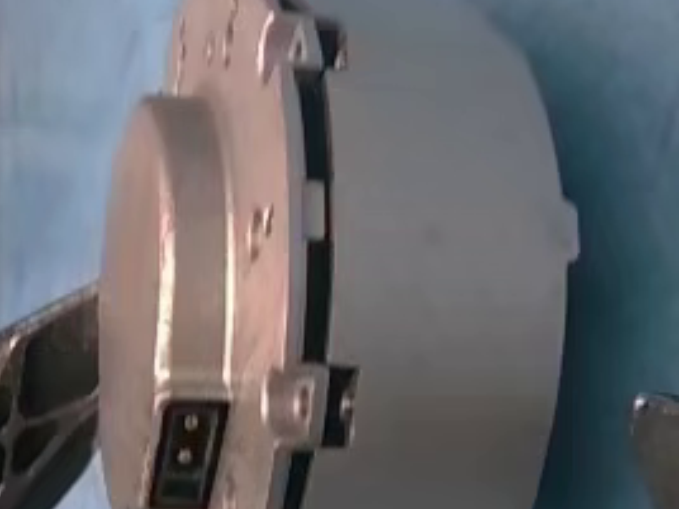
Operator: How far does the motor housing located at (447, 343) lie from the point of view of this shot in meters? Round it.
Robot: 0.10
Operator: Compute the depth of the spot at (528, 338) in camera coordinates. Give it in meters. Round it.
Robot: 0.10
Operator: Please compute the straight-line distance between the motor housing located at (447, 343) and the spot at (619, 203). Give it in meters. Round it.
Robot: 0.03
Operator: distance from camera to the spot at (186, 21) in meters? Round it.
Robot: 0.13
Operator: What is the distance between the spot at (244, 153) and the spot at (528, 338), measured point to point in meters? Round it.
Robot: 0.03
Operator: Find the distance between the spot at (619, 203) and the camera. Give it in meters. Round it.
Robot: 0.12
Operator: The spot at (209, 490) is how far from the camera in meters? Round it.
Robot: 0.11
